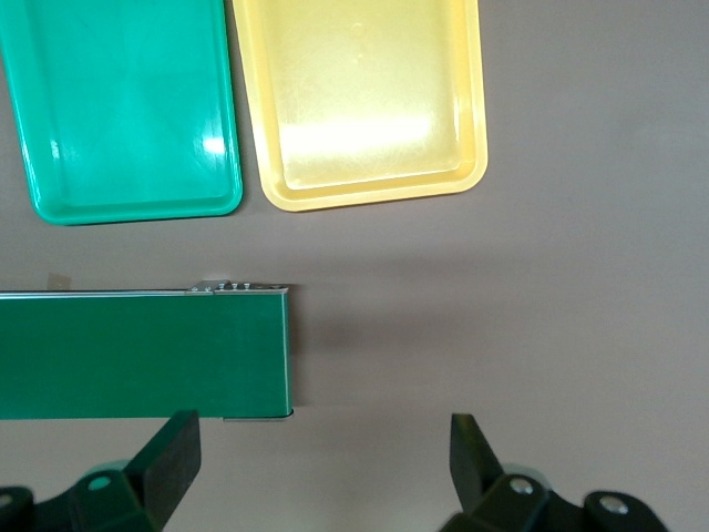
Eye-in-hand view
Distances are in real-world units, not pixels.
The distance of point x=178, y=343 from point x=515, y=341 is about 16.5 inches.
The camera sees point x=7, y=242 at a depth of 21.1 inches.
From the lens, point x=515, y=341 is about 22.1 inches away.
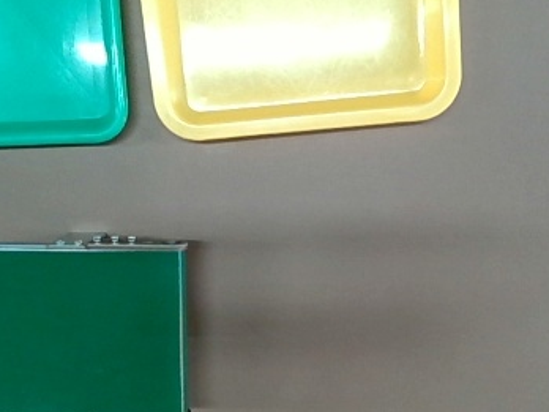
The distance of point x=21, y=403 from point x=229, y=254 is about 8.8 inches.
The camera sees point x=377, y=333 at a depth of 22.9 inches.
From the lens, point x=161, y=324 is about 20.4 inches away.
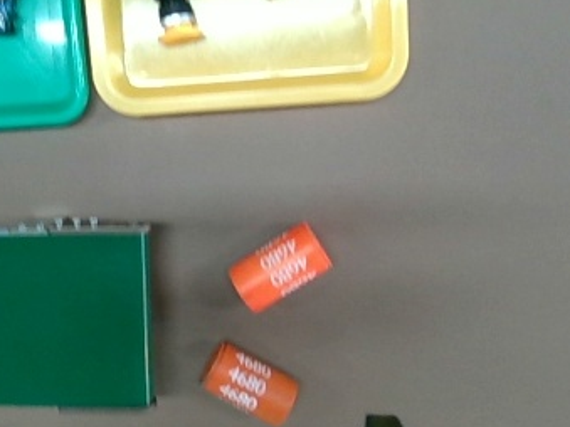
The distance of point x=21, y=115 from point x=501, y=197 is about 16.9 inches.
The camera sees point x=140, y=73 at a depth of 22.1 inches.
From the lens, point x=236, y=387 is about 23.1 inches away.
